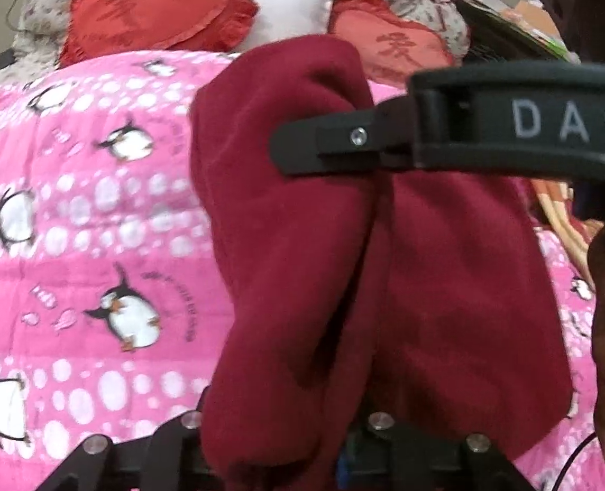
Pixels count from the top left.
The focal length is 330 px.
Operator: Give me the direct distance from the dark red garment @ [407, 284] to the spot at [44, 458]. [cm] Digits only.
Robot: 24.9
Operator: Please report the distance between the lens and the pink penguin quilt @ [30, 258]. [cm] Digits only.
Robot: 17.0
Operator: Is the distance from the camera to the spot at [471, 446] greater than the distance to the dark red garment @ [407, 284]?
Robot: No
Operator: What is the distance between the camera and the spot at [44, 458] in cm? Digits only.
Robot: 11.1
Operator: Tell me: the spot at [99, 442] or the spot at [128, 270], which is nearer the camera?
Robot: spot at [99, 442]
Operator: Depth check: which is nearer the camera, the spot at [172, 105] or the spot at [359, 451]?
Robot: spot at [359, 451]
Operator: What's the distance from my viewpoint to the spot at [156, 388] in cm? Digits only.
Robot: 16.1
